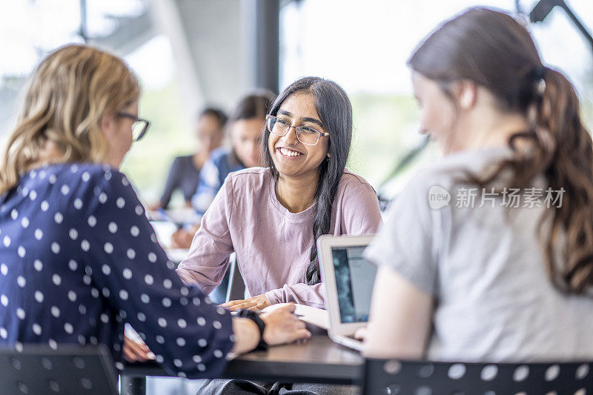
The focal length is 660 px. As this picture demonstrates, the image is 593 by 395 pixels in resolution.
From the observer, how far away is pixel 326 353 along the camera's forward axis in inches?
54.9

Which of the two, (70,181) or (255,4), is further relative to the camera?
(255,4)

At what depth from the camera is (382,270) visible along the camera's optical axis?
1111 millimetres

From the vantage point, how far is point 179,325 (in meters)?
1.30

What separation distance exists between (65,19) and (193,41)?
1.57m

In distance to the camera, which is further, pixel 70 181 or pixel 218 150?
pixel 218 150

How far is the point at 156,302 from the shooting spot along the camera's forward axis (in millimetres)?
1289

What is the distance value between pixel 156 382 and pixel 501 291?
2.59 m

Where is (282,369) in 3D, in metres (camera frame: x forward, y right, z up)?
(1.32, -0.03, -0.34)

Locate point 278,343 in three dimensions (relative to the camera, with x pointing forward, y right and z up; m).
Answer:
(1.45, -0.04, -0.32)

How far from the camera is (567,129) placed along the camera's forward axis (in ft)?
3.81

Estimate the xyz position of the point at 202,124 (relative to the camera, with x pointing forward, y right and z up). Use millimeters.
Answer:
(5227, -741, 574)

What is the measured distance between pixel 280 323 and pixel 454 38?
72 cm

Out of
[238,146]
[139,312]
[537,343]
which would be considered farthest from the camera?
[238,146]

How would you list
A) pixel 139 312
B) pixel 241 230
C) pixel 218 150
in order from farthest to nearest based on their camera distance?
pixel 218 150
pixel 241 230
pixel 139 312

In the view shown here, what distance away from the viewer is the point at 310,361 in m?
1.33

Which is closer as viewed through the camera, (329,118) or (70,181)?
(70,181)

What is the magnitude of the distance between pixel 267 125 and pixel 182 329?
36.4 inches

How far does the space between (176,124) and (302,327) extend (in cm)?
563

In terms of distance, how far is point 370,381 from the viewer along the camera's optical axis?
3.44ft

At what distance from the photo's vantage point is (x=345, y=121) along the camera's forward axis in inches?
80.6

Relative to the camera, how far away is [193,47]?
6.74 meters

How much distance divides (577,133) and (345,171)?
0.95 m
